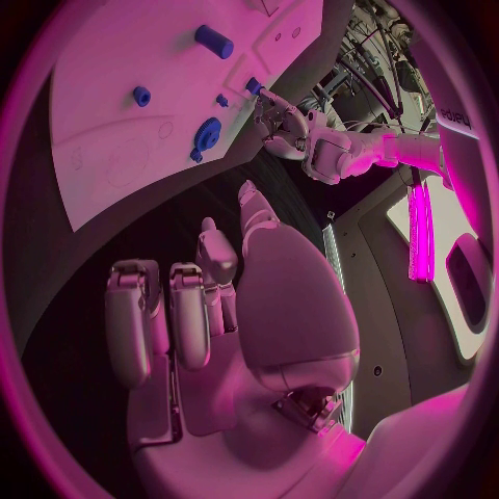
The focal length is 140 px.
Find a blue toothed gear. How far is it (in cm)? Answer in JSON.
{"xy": [208, 134], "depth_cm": 21.7}
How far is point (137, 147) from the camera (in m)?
0.126
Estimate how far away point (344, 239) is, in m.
1.934
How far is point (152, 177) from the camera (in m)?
0.194
